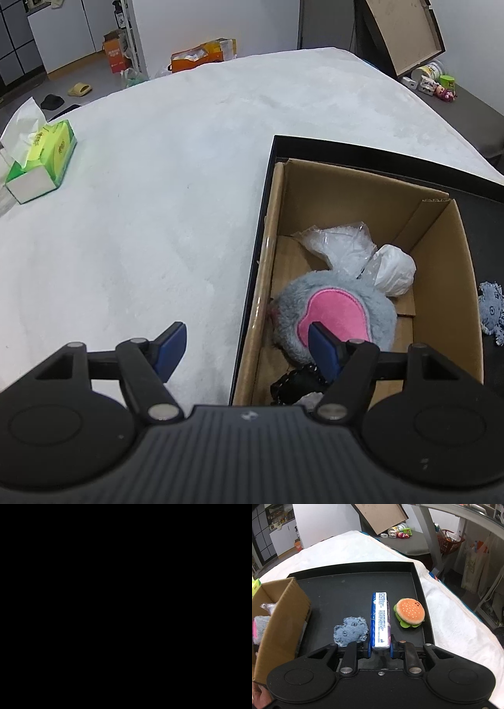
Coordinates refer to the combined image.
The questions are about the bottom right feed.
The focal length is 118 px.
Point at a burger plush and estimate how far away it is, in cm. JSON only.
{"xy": [409, 612], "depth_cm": 20.2}
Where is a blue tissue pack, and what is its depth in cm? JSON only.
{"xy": [381, 619], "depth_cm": 11.6}
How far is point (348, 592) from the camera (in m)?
0.280
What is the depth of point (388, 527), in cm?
64.6
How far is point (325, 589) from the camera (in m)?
0.293
